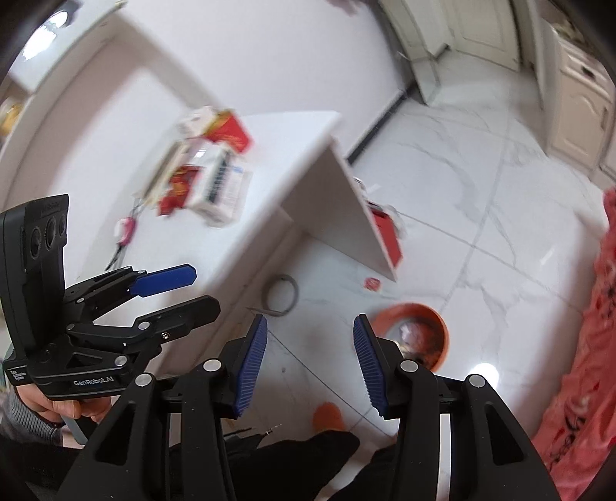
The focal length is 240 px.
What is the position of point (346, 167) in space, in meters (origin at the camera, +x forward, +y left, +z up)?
(0.417, -0.073, 0.175)

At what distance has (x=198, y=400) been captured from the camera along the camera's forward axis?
5.9cm

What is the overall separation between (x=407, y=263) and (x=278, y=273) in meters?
0.63

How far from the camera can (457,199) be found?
0.90m

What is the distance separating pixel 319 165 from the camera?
17.99 inches

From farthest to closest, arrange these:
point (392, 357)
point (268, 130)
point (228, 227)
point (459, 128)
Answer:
point (459, 128)
point (268, 130)
point (228, 227)
point (392, 357)

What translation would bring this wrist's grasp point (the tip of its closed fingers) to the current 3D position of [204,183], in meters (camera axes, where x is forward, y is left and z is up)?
(0.167, 0.144, 0.145)

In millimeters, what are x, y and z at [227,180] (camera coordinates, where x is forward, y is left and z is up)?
(314, 115, 116)

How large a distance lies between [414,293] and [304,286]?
0.50m

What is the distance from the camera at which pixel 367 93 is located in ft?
3.63

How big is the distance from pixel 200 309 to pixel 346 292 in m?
0.90

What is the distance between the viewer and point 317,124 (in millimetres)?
333

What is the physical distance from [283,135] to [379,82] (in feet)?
4.16

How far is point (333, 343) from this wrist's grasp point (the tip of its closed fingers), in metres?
0.85

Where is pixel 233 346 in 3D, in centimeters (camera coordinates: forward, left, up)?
(9.3, 3.1, -3.6)

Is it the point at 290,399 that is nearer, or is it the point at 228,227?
the point at 228,227

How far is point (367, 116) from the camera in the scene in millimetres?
1196

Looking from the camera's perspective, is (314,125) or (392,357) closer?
(392,357)

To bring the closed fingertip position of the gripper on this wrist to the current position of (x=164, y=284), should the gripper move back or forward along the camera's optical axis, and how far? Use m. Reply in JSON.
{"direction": "forward", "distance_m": 0.049}

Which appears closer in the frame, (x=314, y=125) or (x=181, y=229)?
(x=314, y=125)

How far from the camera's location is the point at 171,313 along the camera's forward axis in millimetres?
121

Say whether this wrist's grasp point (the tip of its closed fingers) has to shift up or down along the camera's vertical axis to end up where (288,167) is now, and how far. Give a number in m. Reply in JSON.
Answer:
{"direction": "up", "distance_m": 0.167}

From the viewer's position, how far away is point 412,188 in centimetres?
104.5

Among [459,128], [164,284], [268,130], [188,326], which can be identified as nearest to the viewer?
[188,326]

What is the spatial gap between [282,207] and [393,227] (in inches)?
19.16

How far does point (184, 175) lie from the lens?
410mm

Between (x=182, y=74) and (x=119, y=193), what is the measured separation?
429 millimetres
